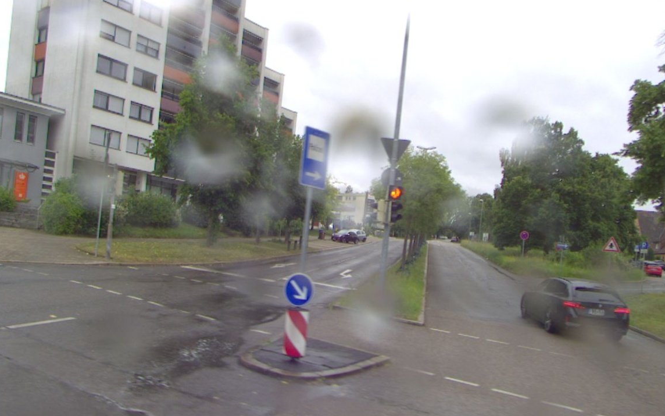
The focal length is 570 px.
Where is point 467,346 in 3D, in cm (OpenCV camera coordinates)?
(283, 280, 1192)

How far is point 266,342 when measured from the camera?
902cm

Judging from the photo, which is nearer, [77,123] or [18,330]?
[18,330]

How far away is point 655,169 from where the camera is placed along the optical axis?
23.1 m

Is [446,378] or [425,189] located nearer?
[446,378]

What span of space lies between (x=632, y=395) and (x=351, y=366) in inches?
185

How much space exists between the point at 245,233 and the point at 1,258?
1208 inches

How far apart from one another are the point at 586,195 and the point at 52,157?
47.6m

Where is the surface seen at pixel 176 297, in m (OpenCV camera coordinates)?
(-3.79, 2.09, 13.65)

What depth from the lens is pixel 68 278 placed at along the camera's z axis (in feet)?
47.4

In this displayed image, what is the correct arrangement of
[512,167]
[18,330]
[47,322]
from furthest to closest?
1. [512,167]
2. [47,322]
3. [18,330]

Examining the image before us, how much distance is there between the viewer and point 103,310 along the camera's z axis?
10.4 m

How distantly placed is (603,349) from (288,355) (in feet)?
31.5

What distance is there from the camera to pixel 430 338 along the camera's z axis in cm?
1231

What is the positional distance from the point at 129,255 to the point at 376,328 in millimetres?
12491

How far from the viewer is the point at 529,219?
5584cm

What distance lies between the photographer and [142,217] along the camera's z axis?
34.7 metres

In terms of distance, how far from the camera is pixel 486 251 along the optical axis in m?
69.4

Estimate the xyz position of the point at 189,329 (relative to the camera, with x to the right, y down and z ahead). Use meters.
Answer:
(-2.50, 2.04, 9.81)

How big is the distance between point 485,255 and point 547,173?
1228 cm

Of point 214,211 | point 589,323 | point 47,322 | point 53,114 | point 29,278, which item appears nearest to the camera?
point 47,322

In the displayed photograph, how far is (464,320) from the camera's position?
16.4 metres
